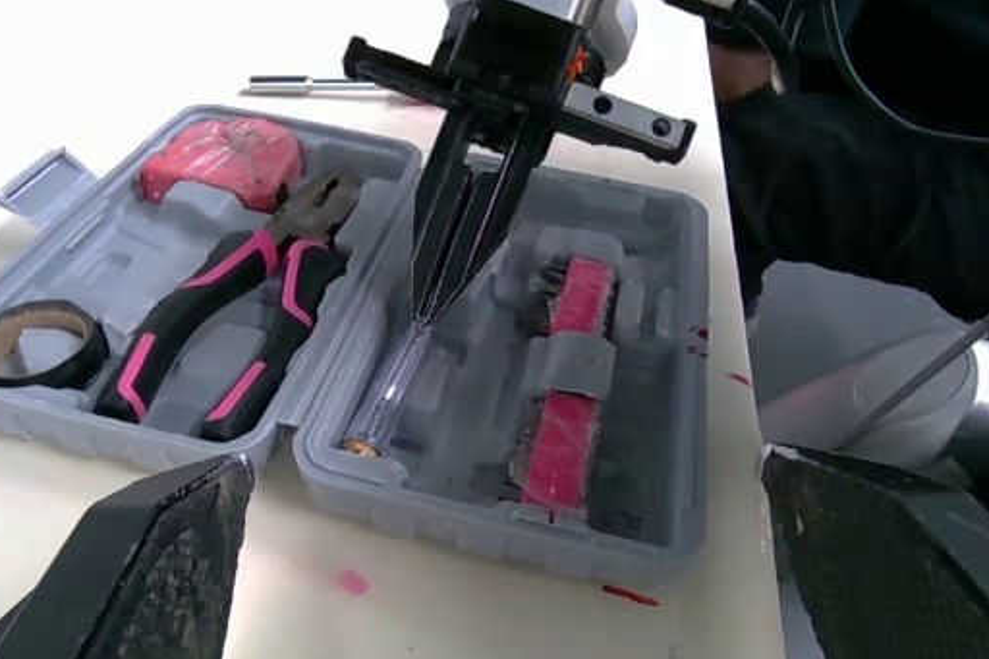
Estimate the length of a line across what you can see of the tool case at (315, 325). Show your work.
Real span ~ 24.7 cm
Edge pixels: (8, 266), (704, 400)
Apparent span = sqrt((704 - 8)**2 + (400 - 266)**2) = 709 px
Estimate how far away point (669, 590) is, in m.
0.220
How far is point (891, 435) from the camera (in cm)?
37.7
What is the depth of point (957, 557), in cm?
6.7
